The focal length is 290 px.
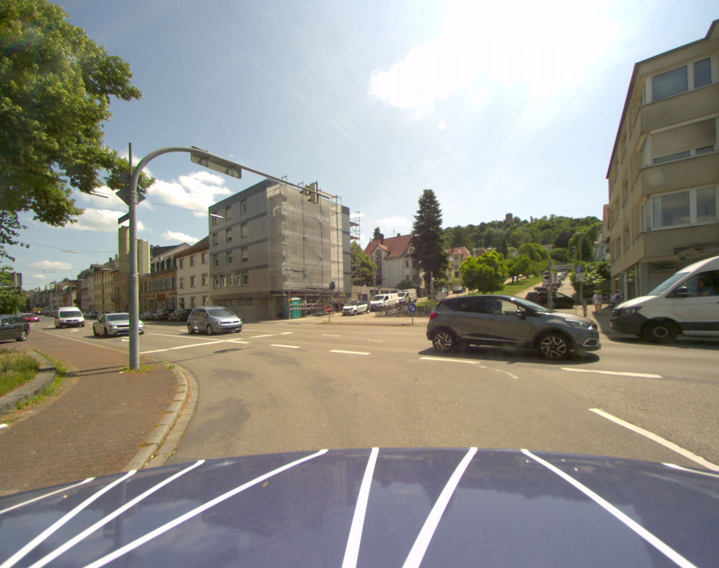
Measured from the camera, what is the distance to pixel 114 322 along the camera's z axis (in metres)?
18.5

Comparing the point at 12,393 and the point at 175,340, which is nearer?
the point at 12,393

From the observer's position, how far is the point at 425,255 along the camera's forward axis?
58159 mm

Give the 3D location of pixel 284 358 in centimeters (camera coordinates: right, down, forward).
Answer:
(-226, 226, 880)

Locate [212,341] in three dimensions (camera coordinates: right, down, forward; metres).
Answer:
(-7.11, 2.80, 14.38)

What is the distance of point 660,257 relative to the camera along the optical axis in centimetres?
1264

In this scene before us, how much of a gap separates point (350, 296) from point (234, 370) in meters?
32.3

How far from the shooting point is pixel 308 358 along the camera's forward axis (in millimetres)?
8560

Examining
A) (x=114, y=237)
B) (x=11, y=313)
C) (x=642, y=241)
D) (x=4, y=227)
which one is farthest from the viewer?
(x=11, y=313)

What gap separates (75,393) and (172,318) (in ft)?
115

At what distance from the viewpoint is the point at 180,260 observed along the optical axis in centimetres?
4718

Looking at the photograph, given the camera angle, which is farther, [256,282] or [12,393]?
[256,282]

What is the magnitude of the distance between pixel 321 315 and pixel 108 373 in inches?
1012

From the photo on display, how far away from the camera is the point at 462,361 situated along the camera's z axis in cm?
705

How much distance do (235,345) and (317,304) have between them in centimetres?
2003

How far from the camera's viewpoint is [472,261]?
3720cm

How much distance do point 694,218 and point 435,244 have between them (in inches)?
1801

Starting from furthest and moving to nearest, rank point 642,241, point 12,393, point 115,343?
point 115,343
point 642,241
point 12,393

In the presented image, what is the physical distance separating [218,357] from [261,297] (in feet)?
80.2

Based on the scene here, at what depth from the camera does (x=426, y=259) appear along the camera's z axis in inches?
2284

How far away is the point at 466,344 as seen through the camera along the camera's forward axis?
728 cm

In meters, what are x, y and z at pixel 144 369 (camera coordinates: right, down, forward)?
(-5.65, 2.27, 7.86)

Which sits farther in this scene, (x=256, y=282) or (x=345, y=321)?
(x=256, y=282)
